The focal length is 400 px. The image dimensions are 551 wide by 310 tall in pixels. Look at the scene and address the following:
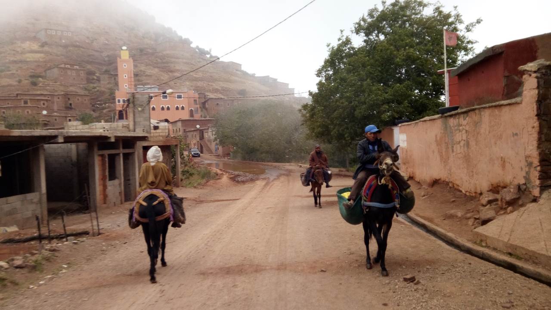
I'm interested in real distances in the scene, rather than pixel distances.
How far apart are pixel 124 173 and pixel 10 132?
8.87 meters

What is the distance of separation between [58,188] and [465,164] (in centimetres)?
1811

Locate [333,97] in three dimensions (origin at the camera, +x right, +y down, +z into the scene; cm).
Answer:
(416, -407, 2880)

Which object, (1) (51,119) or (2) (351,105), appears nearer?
(2) (351,105)

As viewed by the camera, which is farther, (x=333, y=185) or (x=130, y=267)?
(x=333, y=185)

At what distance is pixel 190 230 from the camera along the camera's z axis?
10.8 meters

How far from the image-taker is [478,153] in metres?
9.55

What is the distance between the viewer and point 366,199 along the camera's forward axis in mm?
6039

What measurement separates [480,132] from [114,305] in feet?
27.5

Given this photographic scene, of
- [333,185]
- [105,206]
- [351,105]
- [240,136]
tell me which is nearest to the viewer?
[105,206]

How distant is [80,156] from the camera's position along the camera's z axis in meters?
19.6

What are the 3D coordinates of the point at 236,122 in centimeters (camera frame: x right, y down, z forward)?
(-562, -464, 5762)

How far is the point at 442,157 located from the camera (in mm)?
12469

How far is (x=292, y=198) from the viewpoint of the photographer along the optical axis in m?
17.1

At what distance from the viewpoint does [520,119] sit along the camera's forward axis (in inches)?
300

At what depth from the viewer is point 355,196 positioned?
629 cm

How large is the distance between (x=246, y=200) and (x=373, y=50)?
16992 millimetres

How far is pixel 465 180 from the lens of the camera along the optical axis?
34.6 feet

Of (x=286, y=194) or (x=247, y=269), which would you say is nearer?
(x=247, y=269)

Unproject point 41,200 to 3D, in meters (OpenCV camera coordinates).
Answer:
(-7.53, 1.46, 13.03)

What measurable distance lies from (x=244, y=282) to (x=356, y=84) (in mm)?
22268

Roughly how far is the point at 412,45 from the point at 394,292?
79.0 ft

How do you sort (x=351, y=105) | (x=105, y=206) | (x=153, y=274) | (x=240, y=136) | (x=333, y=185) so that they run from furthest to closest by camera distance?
(x=240, y=136) → (x=351, y=105) → (x=333, y=185) → (x=105, y=206) → (x=153, y=274)
